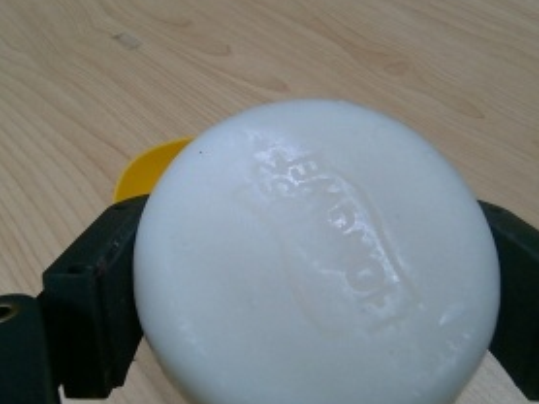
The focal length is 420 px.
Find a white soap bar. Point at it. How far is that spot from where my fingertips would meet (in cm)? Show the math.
Where the fingertips would meet: pixel (300, 232), depth ≈ 11.2 cm
White soap bar: pixel (317, 261), depth ≈ 6.9 cm
Ahead = object depth - fingertip depth = 6.9 - 11.2 = -4.3 cm
Right of the fingertips ≈ -0.1 cm
Down from the fingertips ≈ 0.2 cm
Distance = √(ahead² + right² + down²) = √((-4.3)² + (-0.1)² + 0.2²) = 4.3 cm
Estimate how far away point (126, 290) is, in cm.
7.6
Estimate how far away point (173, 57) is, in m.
0.27
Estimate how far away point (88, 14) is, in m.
0.30
